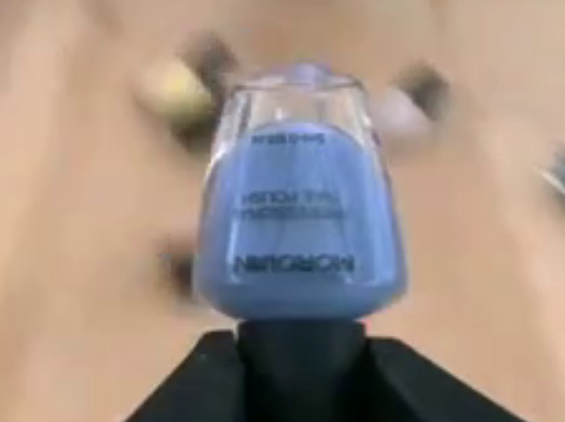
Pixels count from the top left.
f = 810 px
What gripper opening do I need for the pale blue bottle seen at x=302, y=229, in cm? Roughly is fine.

about 2 cm

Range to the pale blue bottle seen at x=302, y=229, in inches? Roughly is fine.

about 4 in

